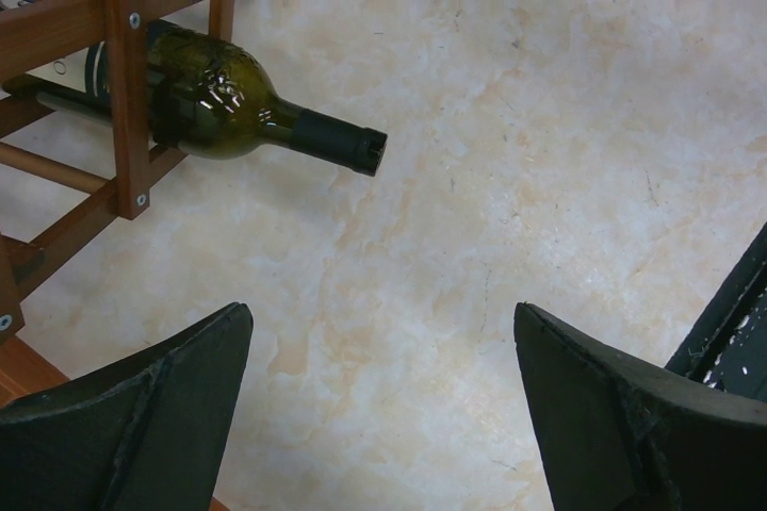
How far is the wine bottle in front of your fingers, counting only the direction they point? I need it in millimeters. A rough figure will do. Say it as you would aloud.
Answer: one hundred sixty-three millimetres
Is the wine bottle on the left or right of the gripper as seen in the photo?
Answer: left
